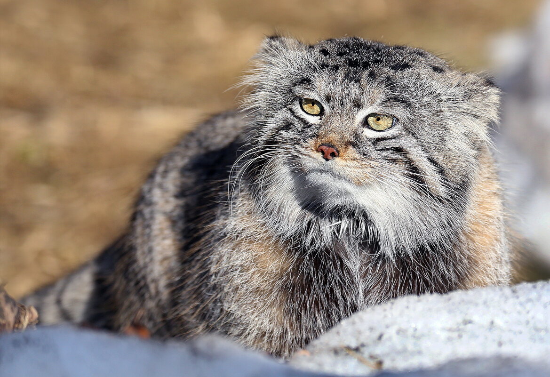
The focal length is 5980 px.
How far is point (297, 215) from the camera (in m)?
3.559
